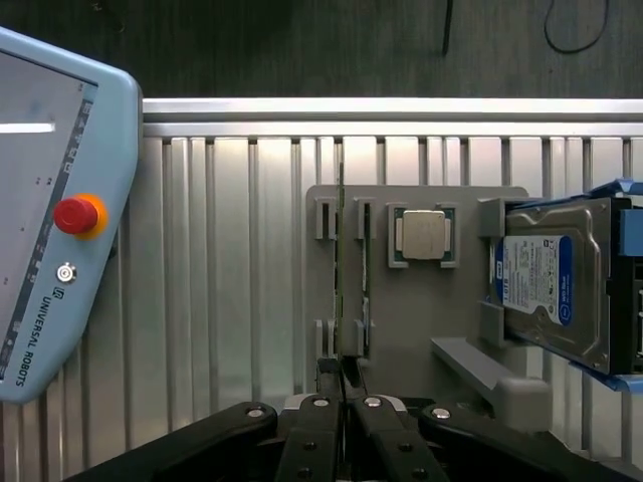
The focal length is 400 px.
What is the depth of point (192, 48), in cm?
120.0
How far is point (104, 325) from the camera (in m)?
0.364
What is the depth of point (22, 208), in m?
0.328
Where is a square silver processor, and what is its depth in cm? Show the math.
Location: (423, 231)
Opposite edges: (422, 210), (422, 259)
Apparent size = 259 - 210 = 49 px
Actual size ≈ 4.4 cm
Depth = focal length · actual size / apparent size = 400 · 4.4 / 49 = 35.9 cm
